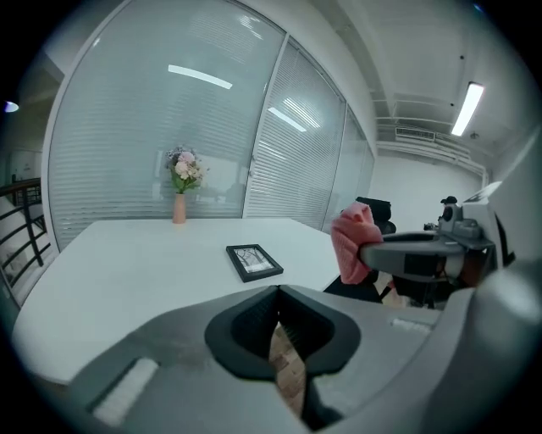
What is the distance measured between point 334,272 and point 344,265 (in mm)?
295

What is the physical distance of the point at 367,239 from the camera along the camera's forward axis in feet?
0.390

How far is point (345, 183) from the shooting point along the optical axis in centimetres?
160.3

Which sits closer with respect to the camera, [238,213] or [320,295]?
[320,295]

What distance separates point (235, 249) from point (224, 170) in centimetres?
45.4

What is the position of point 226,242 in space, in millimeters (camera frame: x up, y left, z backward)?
(-86, 163, -434)

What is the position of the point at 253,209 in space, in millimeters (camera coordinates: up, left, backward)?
(52, 121, -813)

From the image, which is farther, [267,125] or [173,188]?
[267,125]

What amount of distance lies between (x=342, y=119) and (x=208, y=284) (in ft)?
6.120

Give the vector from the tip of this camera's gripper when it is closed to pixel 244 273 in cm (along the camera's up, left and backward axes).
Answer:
(-7.6, 7.4, -17.1)

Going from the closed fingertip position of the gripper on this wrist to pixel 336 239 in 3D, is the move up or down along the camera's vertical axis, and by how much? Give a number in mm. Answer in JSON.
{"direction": "up", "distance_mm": 28}

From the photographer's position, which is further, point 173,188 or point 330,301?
point 173,188

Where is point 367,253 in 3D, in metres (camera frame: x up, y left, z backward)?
(-0.037, -0.099, -0.114)

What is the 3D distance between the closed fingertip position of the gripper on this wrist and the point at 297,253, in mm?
376

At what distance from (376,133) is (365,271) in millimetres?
3786

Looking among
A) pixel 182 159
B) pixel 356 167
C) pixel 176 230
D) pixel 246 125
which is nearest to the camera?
pixel 182 159

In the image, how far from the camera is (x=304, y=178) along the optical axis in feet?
3.379

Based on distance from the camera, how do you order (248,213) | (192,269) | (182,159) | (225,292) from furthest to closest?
1. (248,213)
2. (182,159)
3. (192,269)
4. (225,292)

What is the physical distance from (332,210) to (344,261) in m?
1.568

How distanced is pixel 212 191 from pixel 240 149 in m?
0.279

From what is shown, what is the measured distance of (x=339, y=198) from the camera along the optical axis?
157.7 cm

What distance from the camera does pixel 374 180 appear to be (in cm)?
260.2

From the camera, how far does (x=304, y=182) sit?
3.416ft

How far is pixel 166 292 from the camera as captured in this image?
0.180 metres

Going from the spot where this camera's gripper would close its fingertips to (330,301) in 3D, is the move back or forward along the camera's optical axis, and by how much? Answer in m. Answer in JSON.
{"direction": "back", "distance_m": 0.041}

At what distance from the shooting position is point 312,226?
1336mm

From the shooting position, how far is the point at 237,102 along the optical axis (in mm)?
535
